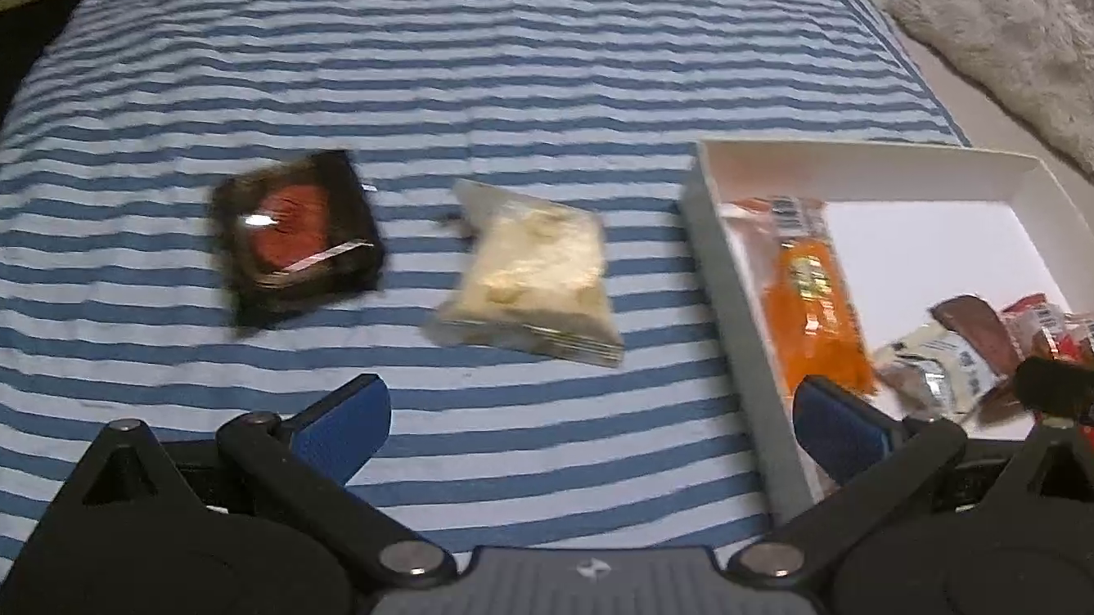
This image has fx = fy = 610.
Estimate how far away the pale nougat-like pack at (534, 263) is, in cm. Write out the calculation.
Physical size ≈ 7.2 cm
Endpoints: (523, 350), (543, 200)
Size in pixels = √((543 - 523)² + (350 - 200)²) = 151 px
Distance from the camera = focal length · physical size / size in pixels = 610 · 7.2 / 151 = 29.1 cm
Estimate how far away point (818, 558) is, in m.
0.058
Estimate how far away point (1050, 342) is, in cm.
29.9
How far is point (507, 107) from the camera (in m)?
0.374
